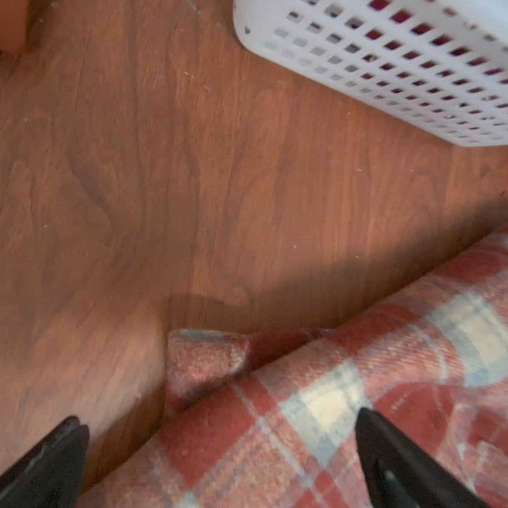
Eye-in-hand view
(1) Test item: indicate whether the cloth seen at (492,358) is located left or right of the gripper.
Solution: right
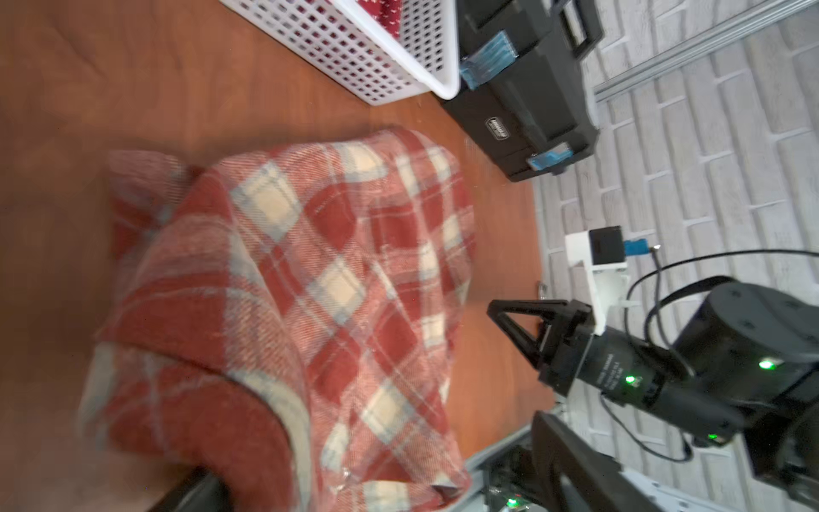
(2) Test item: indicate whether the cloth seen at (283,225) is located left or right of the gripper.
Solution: left
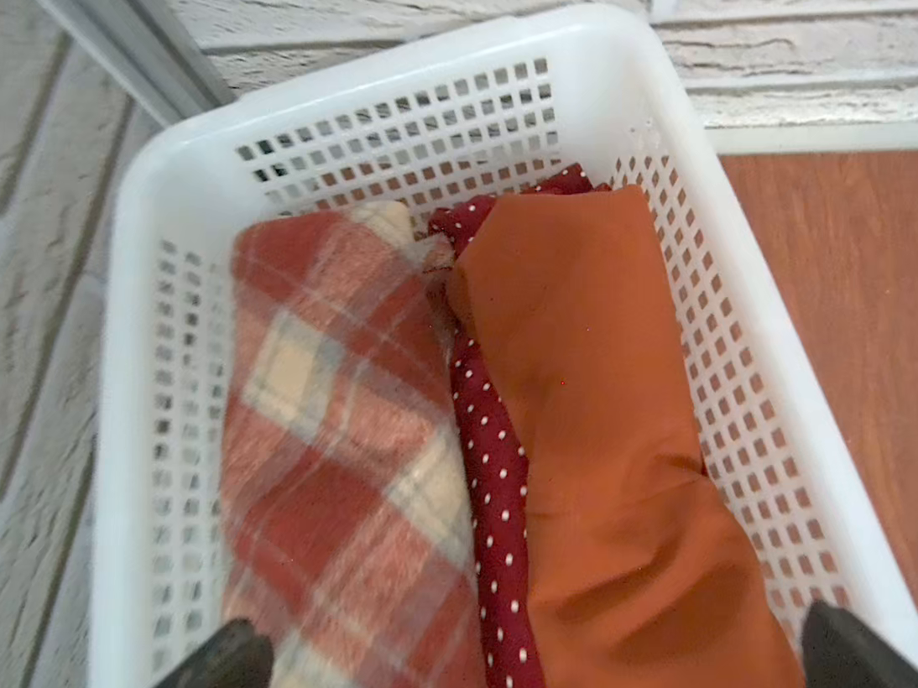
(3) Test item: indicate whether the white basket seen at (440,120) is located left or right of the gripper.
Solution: left
